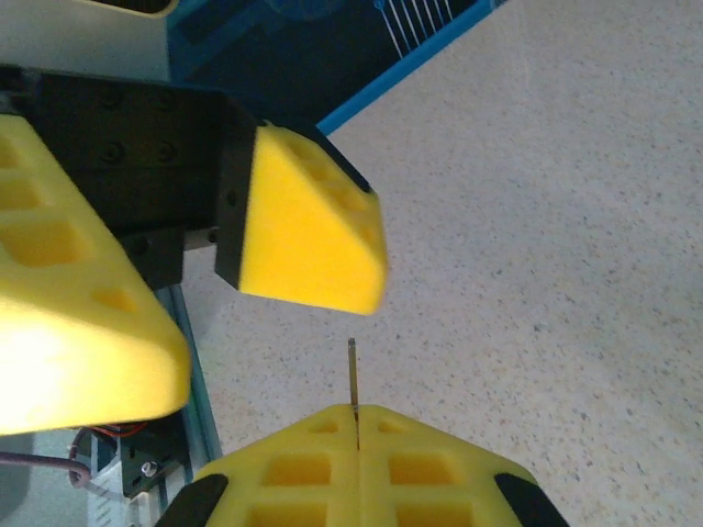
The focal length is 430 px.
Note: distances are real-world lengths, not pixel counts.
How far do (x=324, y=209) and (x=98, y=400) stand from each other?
70mm

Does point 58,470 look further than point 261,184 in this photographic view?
Yes

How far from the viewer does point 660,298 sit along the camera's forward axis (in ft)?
0.99

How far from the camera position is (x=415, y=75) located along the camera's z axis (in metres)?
0.66

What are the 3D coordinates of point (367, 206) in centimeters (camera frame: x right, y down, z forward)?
(0.4, -1.8, 12.7)

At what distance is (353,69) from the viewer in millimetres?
715

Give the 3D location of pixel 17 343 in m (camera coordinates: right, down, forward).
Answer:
(-0.048, 0.011, 0.061)

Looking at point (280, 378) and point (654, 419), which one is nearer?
point (654, 419)

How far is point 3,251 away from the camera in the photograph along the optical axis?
0.06 meters

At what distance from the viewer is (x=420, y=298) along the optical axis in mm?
399

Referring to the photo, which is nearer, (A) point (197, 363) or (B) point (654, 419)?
(B) point (654, 419)

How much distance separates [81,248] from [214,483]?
0.146ft

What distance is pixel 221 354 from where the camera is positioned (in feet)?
1.55

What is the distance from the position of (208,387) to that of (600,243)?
1.304ft

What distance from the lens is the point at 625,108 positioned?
42.6 centimetres

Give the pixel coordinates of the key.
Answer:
[352,372]

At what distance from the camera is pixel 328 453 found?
0.233 feet

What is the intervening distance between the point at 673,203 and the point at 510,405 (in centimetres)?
21.2
